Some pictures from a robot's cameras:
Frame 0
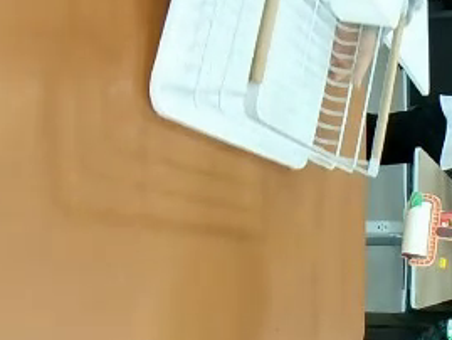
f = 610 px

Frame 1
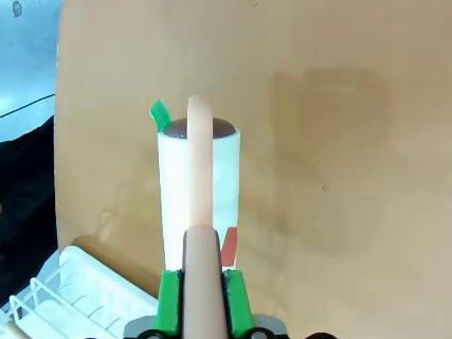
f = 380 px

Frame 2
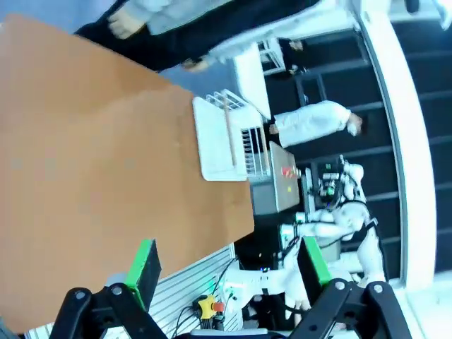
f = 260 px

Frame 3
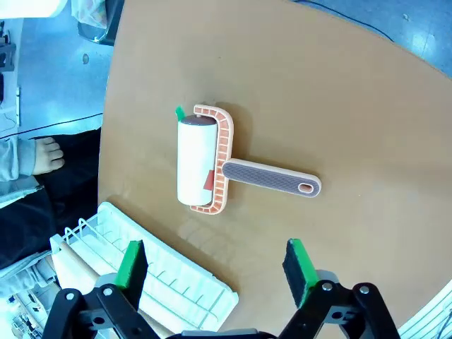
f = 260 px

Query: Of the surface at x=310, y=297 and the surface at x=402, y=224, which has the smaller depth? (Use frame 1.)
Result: the surface at x=402, y=224
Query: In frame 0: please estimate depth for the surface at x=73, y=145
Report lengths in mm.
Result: about 547 millimeters
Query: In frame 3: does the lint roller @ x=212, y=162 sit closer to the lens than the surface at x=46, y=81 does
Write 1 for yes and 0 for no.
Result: 1
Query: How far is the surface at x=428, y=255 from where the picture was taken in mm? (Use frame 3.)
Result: about 252 millimeters
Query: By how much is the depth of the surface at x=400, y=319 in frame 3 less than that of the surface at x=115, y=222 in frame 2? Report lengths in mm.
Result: 223 millimeters
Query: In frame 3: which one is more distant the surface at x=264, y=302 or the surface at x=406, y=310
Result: the surface at x=264, y=302
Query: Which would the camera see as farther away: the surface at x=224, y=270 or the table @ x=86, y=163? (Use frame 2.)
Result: the surface at x=224, y=270
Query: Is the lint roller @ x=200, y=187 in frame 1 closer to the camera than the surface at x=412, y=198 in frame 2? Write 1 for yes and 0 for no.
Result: 1
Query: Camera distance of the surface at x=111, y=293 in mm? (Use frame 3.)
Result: about 87 millimeters
